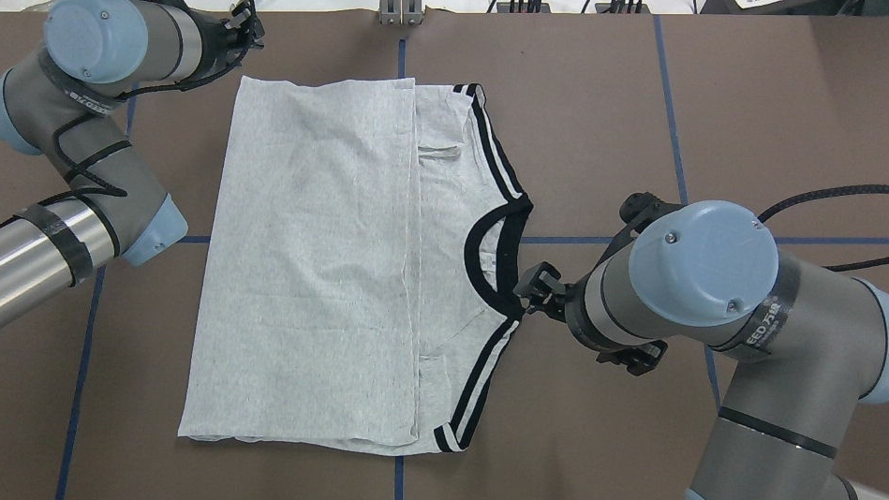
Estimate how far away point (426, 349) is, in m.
0.835
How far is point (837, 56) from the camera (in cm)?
102.4
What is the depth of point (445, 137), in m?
0.948
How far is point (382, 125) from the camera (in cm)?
94.9
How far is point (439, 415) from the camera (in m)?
0.792
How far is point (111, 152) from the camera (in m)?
0.650
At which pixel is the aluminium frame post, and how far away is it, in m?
(399, 3), 0.992 m
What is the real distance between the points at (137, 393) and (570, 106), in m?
0.730
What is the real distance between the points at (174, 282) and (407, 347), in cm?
32.4
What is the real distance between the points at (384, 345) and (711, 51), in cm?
69.8
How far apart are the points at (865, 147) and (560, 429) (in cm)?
64.0
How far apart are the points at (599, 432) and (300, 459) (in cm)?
36.8
